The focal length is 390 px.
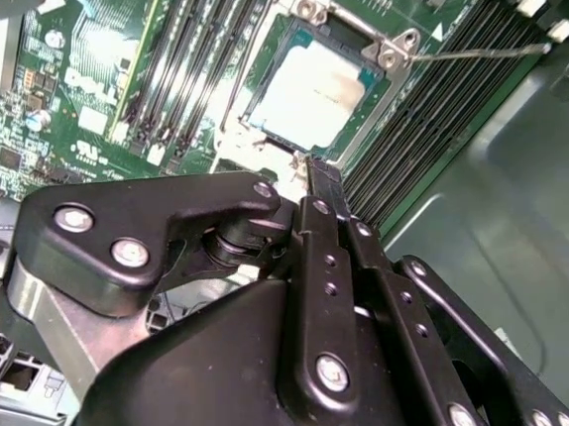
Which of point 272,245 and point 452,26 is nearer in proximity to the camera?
point 272,245

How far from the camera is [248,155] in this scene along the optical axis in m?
0.214

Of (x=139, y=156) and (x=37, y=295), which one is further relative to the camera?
(x=139, y=156)

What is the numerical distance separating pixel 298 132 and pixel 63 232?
15.2cm

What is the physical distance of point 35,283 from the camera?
7.0 centimetres

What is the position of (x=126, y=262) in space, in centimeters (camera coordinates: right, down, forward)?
(-2.8, 0.9, 6.9)

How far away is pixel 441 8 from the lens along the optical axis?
179mm

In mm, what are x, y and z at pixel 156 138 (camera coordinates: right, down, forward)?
(-67, -39, 203)

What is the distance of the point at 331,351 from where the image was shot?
6.8 centimetres

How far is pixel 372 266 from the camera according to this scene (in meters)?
0.110

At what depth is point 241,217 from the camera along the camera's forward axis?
4.19 inches

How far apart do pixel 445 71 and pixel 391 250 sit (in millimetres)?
109

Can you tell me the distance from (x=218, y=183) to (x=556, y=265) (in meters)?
0.132

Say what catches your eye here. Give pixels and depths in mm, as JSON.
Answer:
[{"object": "thin metal lever rod", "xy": [478, 54], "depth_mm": 146}]

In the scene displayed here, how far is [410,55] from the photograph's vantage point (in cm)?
18.5

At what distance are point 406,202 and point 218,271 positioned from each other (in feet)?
0.520

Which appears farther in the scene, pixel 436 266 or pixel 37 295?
pixel 436 266

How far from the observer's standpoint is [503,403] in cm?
8.8
